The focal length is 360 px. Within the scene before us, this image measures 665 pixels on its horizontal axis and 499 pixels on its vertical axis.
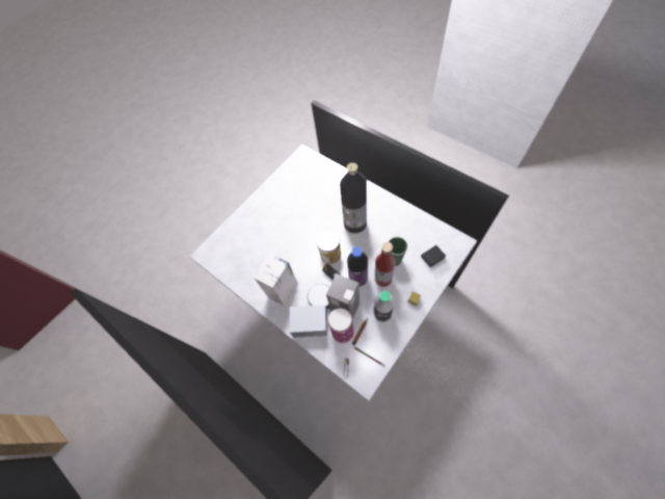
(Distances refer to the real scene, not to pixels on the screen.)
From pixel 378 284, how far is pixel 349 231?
0.746 feet

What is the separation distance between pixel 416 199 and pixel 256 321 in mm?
1024

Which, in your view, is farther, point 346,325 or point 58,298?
point 58,298

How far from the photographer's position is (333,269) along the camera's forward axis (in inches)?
46.90

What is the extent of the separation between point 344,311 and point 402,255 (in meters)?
0.273

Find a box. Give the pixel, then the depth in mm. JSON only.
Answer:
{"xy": [308, 321], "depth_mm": 1079}

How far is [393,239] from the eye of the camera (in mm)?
1150

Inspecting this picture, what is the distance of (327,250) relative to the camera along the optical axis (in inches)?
45.02

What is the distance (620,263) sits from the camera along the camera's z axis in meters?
1.833

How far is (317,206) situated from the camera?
53.18 inches

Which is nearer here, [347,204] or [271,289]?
[271,289]

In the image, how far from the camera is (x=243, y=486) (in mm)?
1525

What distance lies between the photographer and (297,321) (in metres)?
1.082

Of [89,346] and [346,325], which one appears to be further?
[89,346]

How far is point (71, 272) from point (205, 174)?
974mm

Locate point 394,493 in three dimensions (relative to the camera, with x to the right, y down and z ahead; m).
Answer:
(0.255, 1.007, 1.469)

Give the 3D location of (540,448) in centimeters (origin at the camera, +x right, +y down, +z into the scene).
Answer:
(87.7, 83.8, 149.7)

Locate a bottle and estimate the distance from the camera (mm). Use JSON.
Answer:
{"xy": [357, 266], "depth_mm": 1061}

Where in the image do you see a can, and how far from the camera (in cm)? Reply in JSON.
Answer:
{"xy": [318, 295], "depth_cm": 114.9}

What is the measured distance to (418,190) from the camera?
1.400 m
